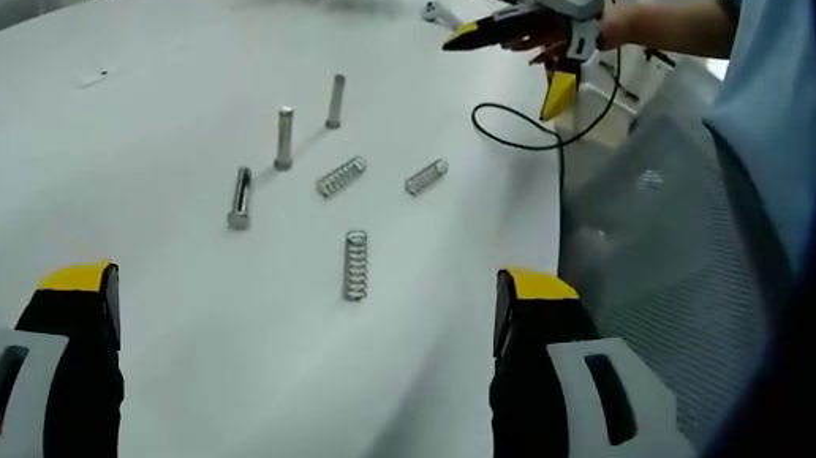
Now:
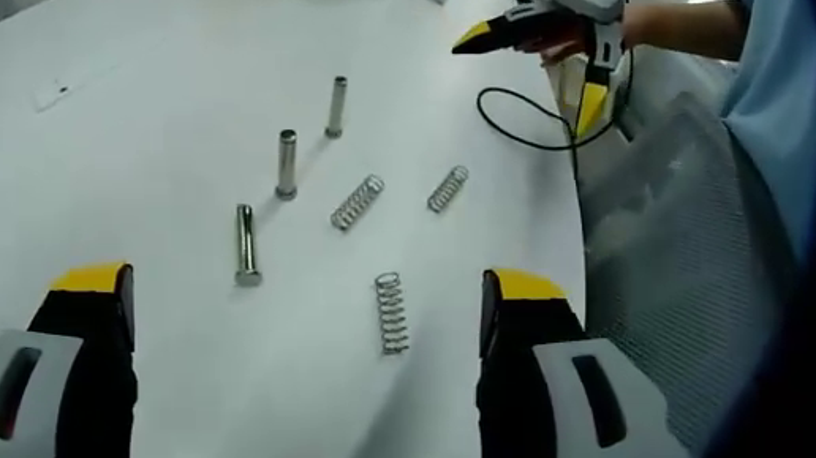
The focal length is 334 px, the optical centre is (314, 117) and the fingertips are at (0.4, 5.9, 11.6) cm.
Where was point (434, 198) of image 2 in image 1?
[411, 181]
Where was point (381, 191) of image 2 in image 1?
[364, 171]
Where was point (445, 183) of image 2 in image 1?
[424, 171]
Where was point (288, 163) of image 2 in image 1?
[286, 139]
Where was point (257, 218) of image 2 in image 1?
[255, 180]
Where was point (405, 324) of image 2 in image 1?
[366, 276]
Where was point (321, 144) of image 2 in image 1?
[321, 133]
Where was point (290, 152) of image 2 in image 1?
[287, 128]
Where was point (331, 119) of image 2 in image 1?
[330, 112]
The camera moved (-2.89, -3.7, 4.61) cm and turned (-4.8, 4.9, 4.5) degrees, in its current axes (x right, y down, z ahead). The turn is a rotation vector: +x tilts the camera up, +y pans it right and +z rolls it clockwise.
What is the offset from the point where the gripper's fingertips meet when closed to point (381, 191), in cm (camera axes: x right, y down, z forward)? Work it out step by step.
Match in image 1: (364, 171)
Lens distortion: small
Corrected for the turn = (364, 171) rotated by (4.8, -4.9, -4.5) degrees = (338, 139)
Shift in y = 139 - 191 = -52 px
Pixels from centre = 139 - 117 = 22 px
Depth = (focal length * move down - pixels from centre * move ahead) / shift = (334 * (-3.7) - 22 * 4.61) / (-52) = (-1235.8 - 101.42) / (-52) = -1337.22 / (-52) = 25.7 cm
Right of the camera: about 5.4 cm
Down from the camera: about 5.9 cm
Offset = (right, down, depth) - fingertips = (5.4, 5.9, 25.7) - (0.4, 5.9, 11.6) = (5.0, 0.0, 14.1) cm
Would closing now pinch that exact spot? no
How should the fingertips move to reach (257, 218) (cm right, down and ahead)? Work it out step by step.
Match in image 1: (255, 180)
Lens distortion: small
Corrected for the turn = (255, 180) rotated by (4.8, -4.9, -4.5) degrees = (230, 158)
Shift in y = 158 - 218 = -60 px
Pixels from centre = 158 - 117 = 41 px
Depth = (focal length * move down - pixels from centre * move ahead) / shift = (334 * (-3.7) - 41 * 4.61) / (-60) = (-1235.8 - 189.01) / (-60) = -1424.81 / (-60) = 23.7 cm
Right of the camera: about -4.2 cm
Down from the camera: about 7.5 cm
Offset = (right, down, depth) - fingertips = (-4.2, 7.5, 23.7) - (0.4, 5.9, 11.6) = (-4.6, 1.6, 12.1) cm
Would closing now pinch that exact spot? no
